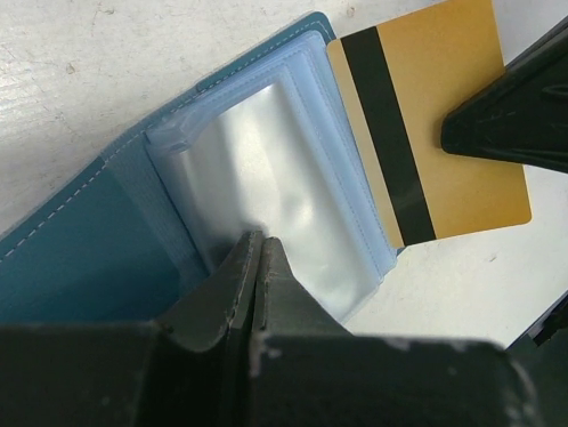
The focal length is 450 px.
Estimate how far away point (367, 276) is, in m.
0.174
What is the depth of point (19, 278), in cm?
11.9
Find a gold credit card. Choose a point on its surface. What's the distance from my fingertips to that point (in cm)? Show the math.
Where the fingertips would meet: pixel (260, 246), depth ≈ 14.9 cm
Gold credit card: pixel (406, 70), depth ≈ 15.1 cm
Ahead = object depth - fingertip depth = 15.1 - 14.9 = 0.2 cm
Right of the fingertips ≈ 4.9 cm
Down from the fingertips ≈ -5.9 cm
Straight-line distance = √(ahead² + right² + down²) = √(0.2² + 4.9² + (-5.9)²) = 7.7 cm
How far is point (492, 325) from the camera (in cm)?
24.1
